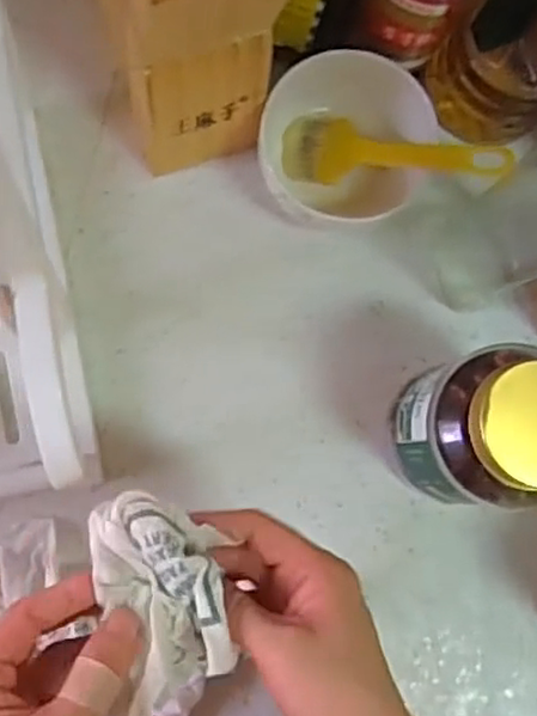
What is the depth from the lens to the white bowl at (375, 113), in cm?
49.4
